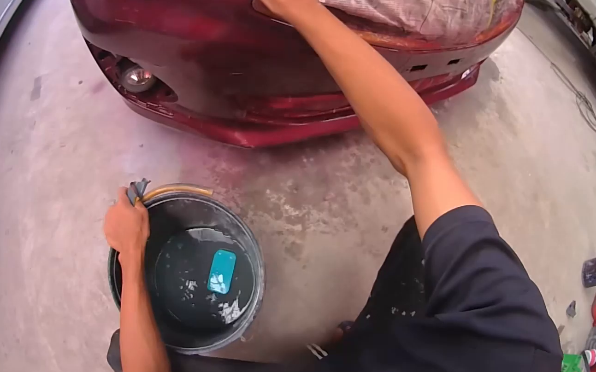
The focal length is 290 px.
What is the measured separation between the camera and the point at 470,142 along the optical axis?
1097mm

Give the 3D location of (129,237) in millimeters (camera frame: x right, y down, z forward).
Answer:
(-304, 100, 446)

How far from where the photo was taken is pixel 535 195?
1091 mm

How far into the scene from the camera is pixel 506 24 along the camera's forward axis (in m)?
0.568

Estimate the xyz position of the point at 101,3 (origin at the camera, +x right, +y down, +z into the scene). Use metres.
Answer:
(-0.363, -0.326, 0.347)

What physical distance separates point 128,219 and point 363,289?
66.8 centimetres

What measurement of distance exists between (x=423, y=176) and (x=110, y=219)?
52.0cm

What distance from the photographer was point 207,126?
2.239 ft

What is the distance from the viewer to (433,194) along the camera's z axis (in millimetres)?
246

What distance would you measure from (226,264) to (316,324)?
30.9 cm

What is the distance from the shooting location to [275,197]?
0.889 meters

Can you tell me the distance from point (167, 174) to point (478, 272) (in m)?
0.899

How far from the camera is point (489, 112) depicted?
1215 mm

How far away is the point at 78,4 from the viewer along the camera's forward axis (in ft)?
1.159

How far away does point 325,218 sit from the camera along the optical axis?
88.7 cm

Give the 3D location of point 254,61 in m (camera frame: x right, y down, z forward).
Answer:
(-0.106, -0.303, 0.641)
